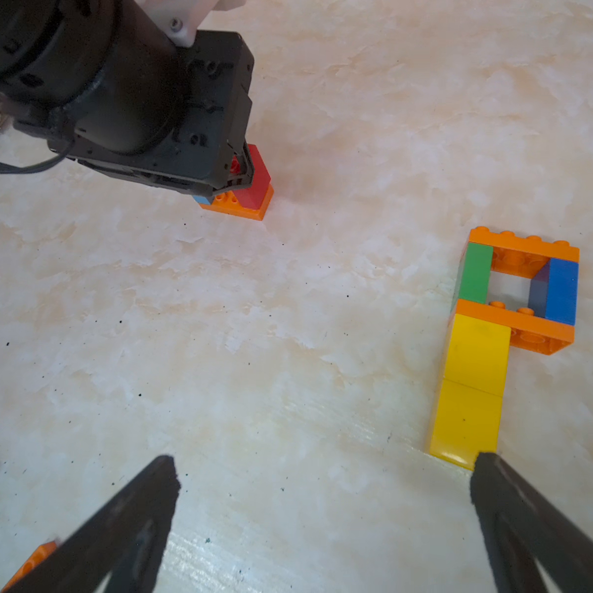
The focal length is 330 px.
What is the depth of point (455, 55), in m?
0.334
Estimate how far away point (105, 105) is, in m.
0.118
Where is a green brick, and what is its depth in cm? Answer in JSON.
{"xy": [475, 260], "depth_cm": 21.7}
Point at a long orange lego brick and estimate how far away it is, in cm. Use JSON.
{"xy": [522, 256], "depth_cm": 21.9}
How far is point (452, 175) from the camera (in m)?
0.280
